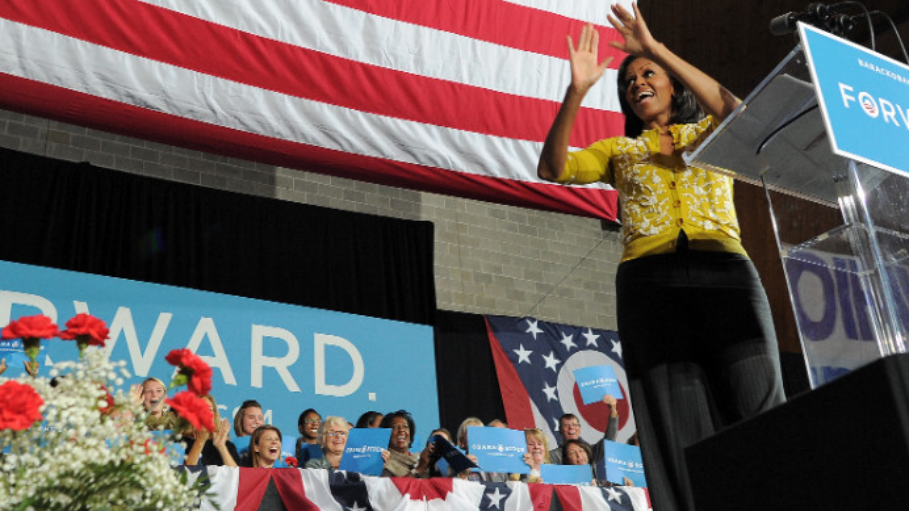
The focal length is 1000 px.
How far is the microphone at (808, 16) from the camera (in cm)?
178.6
